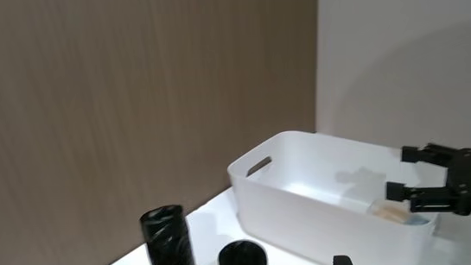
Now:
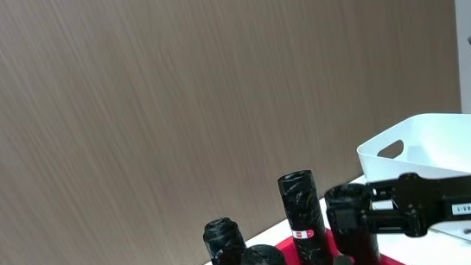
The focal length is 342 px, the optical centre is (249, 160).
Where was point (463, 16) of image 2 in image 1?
[324, 37]
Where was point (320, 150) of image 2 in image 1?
[185, 163]
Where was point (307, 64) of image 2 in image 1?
[175, 64]
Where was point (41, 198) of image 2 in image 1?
out of view
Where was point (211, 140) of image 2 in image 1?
[44, 153]
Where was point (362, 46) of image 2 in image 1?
[235, 51]
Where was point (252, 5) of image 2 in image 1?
out of view
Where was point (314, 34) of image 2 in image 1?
[185, 30]
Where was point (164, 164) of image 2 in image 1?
out of view
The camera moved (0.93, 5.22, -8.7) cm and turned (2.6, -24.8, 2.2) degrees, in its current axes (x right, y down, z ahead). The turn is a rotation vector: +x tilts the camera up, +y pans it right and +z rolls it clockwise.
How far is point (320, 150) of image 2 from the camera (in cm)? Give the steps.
In image 1: (185, 163)
Lens distortion: small
Corrected for the turn = (185, 163) rotated by (-2.6, 24.8, -2.2) degrees = (336, 179)
Shift in y = 179 - 150 = 29 px
Pixels from centre = 179 - 160 = 19 px
Depth = (focal length · move down - pixels from centre · move ahead) / shift = (342 · 5.22 - 19 · (-8.7)) / 29 = (1785.24 - (-165.3)) / 29 = 1950.54 / 29 = 67.3 cm
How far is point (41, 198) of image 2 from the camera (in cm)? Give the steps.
In image 1: out of view, so can't triangulate
Depth by eye ≈ 47.1 cm
